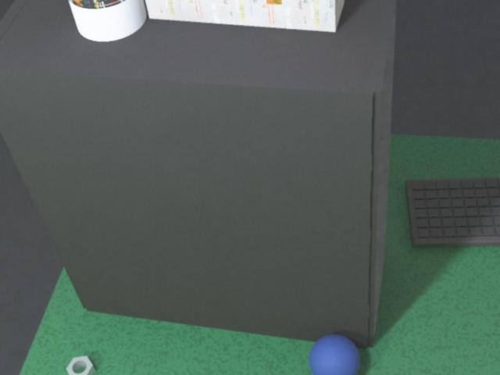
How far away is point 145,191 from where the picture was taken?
2.949 ft

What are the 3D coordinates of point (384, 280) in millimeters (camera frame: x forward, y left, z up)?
(1127, -197, -135)

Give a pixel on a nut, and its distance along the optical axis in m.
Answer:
(80, 363), 1.075 m

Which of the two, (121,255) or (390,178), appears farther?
(390,178)

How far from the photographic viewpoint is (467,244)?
1144 millimetres

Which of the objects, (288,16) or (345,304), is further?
(345,304)

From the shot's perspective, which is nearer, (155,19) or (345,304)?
(155,19)

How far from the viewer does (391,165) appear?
4.193ft

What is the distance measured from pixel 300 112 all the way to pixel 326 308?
1.128ft

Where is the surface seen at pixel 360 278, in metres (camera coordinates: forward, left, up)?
(0.935, -0.134, -0.110)

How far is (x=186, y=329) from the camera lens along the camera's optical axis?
1105 mm

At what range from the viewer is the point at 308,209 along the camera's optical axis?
2.821ft

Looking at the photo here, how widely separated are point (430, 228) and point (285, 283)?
0.299 m

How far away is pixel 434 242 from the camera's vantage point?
114.7 centimetres

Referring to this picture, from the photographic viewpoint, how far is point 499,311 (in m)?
1.073

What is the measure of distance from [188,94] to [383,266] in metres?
0.503

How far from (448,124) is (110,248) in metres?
1.549

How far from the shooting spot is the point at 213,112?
2.551 ft
